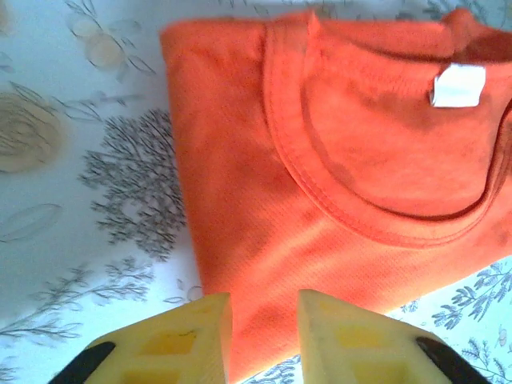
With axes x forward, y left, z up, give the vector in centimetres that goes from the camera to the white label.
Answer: (13.7, -8.9, 4.7)
